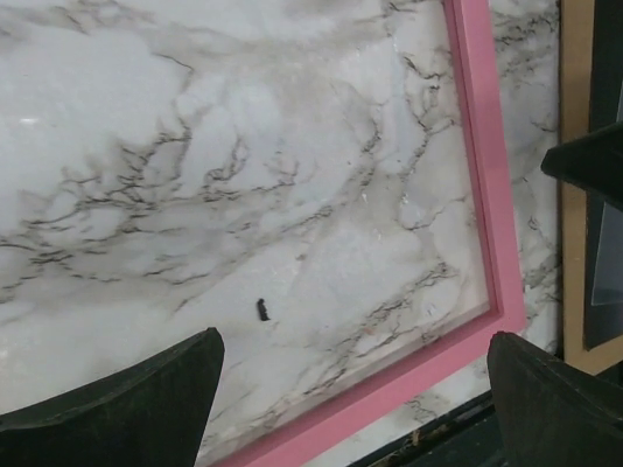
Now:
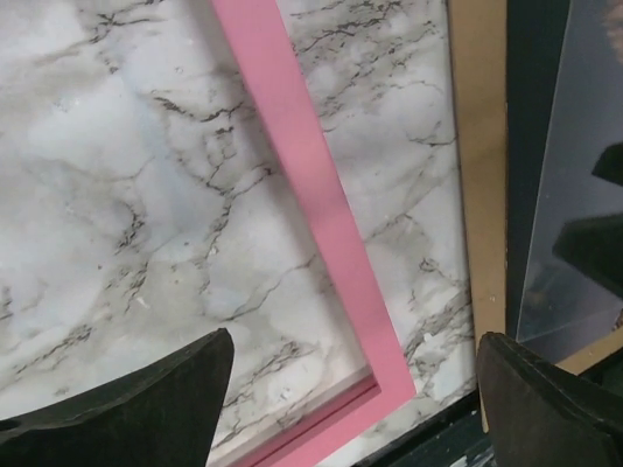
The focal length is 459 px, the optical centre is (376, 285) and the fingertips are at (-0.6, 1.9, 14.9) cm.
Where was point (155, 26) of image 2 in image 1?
[414, 15]
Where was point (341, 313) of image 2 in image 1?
[477, 247]
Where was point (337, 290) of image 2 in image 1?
[487, 222]
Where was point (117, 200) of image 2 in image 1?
[370, 118]
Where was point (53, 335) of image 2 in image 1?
[310, 208]
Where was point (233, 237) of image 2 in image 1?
[425, 164]
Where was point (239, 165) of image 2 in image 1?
[438, 113]
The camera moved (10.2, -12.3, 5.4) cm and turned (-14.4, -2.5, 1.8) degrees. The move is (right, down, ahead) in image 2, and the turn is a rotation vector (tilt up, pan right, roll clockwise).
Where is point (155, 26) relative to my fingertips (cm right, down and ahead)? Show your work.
In image 1: (414, 15)
Lens distortion: small
Without the rotation = (414, 15) rotated by (14.4, 2.5, -1.8) degrees = (432, -176)
Disparity in x = 432 - 155 = 277 px
Pixels from centre = 432 - 376 = 56 px
Depth = (focal length * move right - pixels from centre * move ahead) / disparity = (459 * 10.2 - 56 * 5.4) / 277 = (4681.8 - 302.4) / 277 = 4379.4 / 277 = 15.8 cm
Right of the camera ~ -7.7 cm
Down from the camera ~ -9.1 cm
From the fingertips = (right, down, depth) - fingertips = (-7.7, -9.1, 15.8) - (-0.6, 1.9, 14.9) = (-7.1, -11.0, 0.9) cm
If I closed now, would that point be between the fingertips? no
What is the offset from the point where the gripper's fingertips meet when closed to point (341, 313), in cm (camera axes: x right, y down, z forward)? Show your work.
In image 1: (477, 247)
Lens distortion: small
Without the rotation = (477, 247) rotated by (14.4, 2.5, -1.8) degrees = (501, 121)
Disparity in y = 121 - 313 = -192 px
Pixels from centre = 121 - 285 = -164 px
Depth = (focal length * move down - pixels from centre * move ahead) / disparity = (459 * (-12.3) - (-164) * 5.4) / (-192) = (-5645.7 - (-885.6)) / (-192) = -4760.1 / (-192) = 24.8 cm
Right of the camera = (x - centre x) * depth / focal length = (341 - 376) * 24.8 / 459 = -1.9 cm
Down from the camera = (y - centre y) * depth / focal length = (313 - 285) * 24.8 / 459 = 1.5 cm
From the fingertips = (right, down, depth) - fingertips = (-1.9, 1.5, 24.8) - (-0.6, 1.9, 14.9) = (-1.3, -0.4, 9.9) cm
If I closed now, would that point be between the fingertips? no
